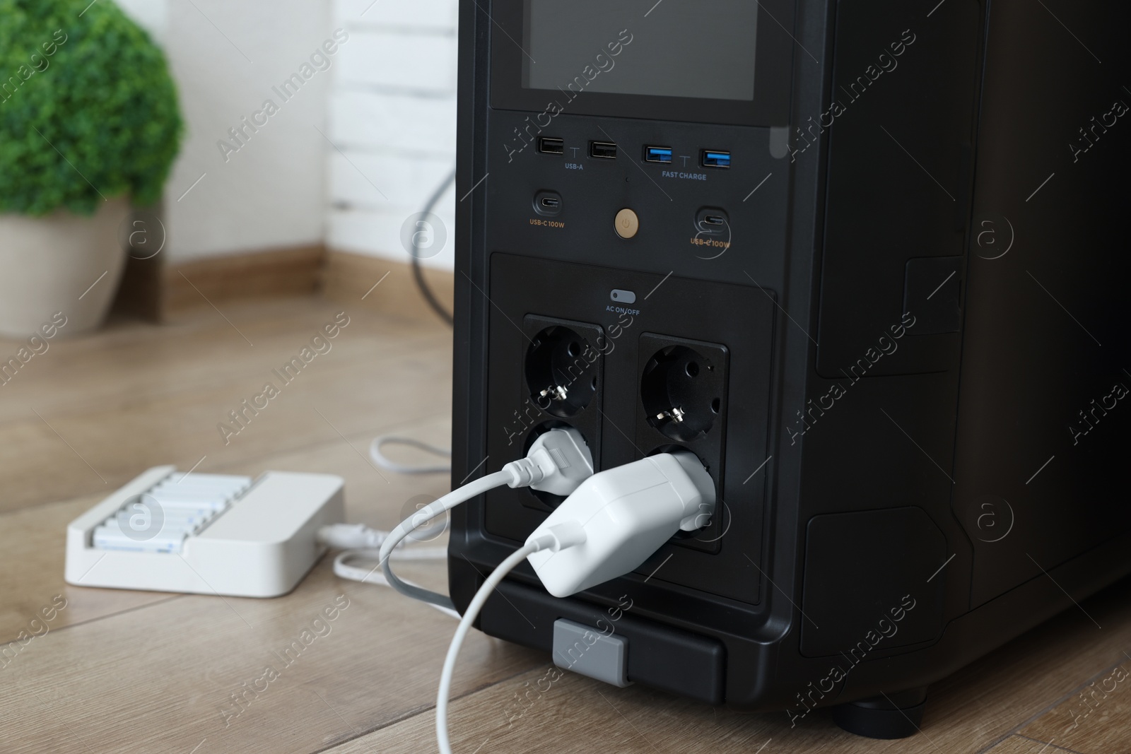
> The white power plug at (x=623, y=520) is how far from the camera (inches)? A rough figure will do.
Around 29 inches.
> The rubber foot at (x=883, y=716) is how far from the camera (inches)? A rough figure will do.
Around 31 inches.
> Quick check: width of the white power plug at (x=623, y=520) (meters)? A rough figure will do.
0.04 meters wide.
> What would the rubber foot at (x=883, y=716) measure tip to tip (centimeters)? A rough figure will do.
About 4 centimeters.
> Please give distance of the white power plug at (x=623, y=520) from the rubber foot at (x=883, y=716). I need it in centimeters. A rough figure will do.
Straight line: 16 centimeters.
